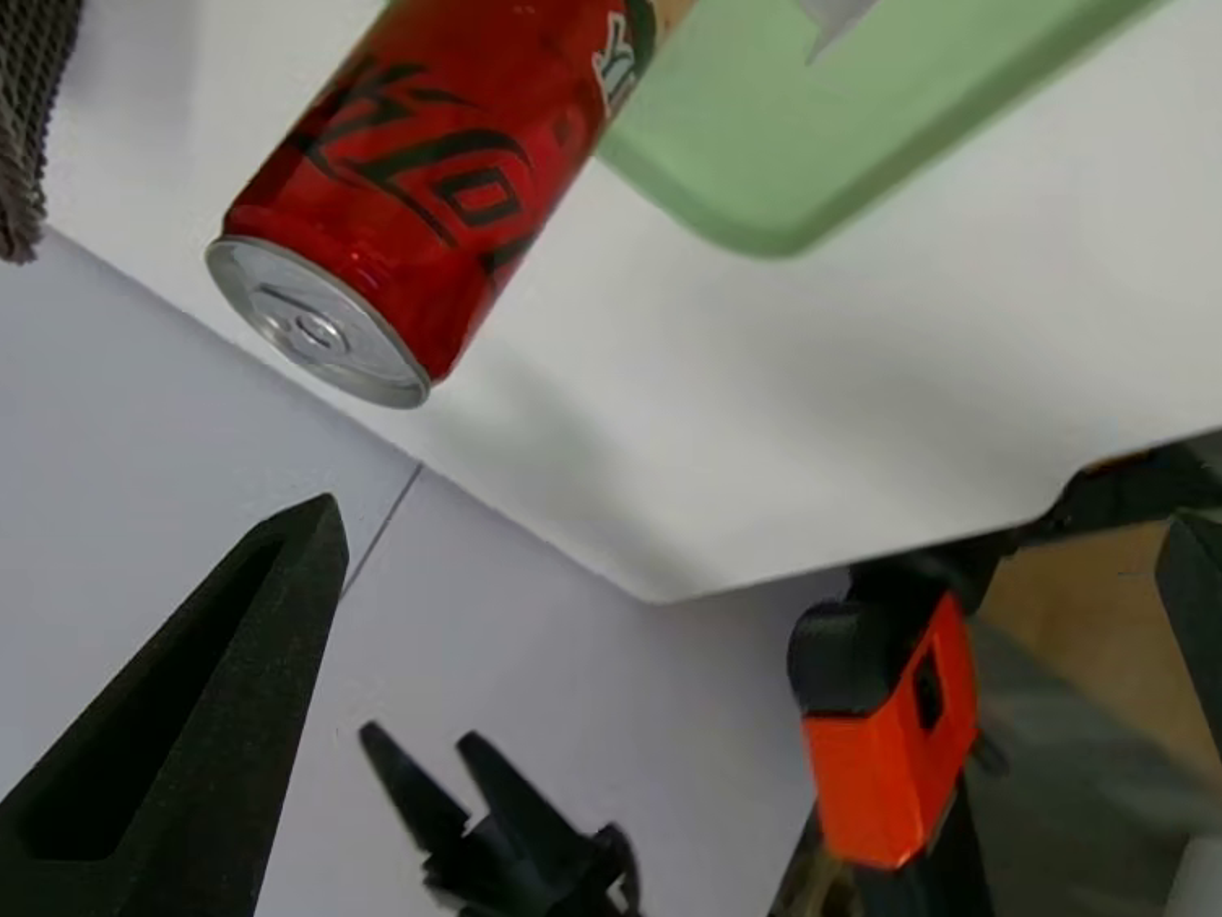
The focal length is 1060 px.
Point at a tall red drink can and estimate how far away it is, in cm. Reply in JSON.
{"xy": [385, 217], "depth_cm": 21.0}
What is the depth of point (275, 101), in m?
0.43
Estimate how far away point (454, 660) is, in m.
0.76
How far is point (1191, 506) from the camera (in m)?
0.57
